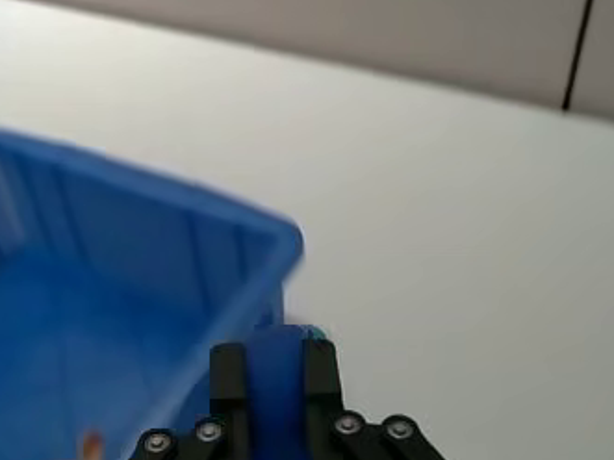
Question: How far is the blue doll @ (279, 453) from where the picture was taken? A rough figure will do.
Answer: 16 centimetres.

Question: Kindly provide the distance between point (104, 232) and the blue doll @ (279, 453). A rough figure will do.
Answer: 20 centimetres.

Question: How far from the camera would you say point (262, 143) is? A rough figure will do.
Answer: 44 centimetres.

Question: please estimate depth for point (104, 232)
A rough figure will do.
Answer: 34 centimetres.

